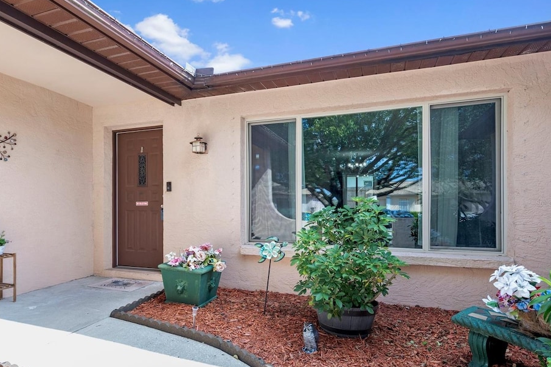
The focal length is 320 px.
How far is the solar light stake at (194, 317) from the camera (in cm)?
300.2
